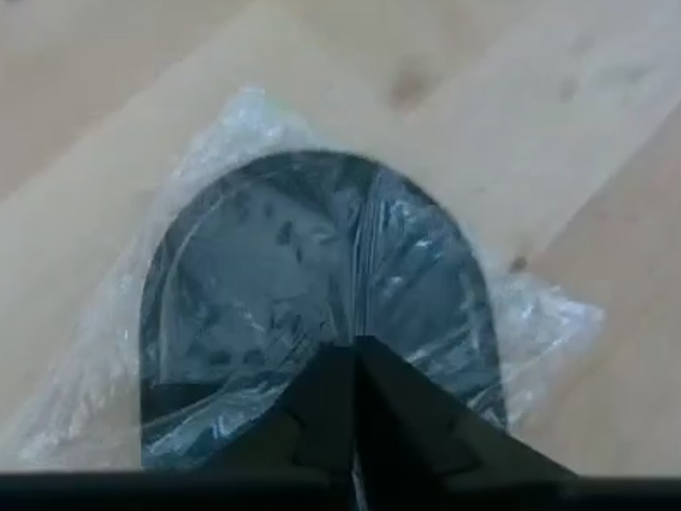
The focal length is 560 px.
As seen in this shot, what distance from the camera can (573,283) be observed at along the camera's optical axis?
0.144m

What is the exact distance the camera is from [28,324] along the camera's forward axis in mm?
121

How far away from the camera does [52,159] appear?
128mm

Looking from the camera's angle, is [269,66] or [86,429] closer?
[86,429]

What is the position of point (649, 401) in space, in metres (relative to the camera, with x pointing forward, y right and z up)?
(0.142, 0.076, -0.036)

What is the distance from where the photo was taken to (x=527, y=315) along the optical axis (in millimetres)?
141

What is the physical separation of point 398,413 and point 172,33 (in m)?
0.112

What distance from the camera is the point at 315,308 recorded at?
4.93 inches

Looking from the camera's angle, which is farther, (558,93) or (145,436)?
(558,93)

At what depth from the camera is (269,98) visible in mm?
139

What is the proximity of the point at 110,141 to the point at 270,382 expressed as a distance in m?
0.069

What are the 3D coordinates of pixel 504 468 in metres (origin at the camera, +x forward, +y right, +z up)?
(0.061, 0.017, -0.023)

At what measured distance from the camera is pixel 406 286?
130 mm

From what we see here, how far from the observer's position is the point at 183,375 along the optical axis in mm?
119

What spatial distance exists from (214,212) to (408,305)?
0.163 feet

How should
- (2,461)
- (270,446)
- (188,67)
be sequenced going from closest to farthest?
(270,446), (2,461), (188,67)

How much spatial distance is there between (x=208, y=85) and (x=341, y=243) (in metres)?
0.052

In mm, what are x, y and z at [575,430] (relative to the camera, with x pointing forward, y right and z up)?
(138, 56, -42)

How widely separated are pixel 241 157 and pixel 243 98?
1.5 centimetres

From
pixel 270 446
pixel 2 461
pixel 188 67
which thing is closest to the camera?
pixel 270 446

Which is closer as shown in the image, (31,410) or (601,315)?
(31,410)

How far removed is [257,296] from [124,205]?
0.039m

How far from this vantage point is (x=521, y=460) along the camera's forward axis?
0.207ft
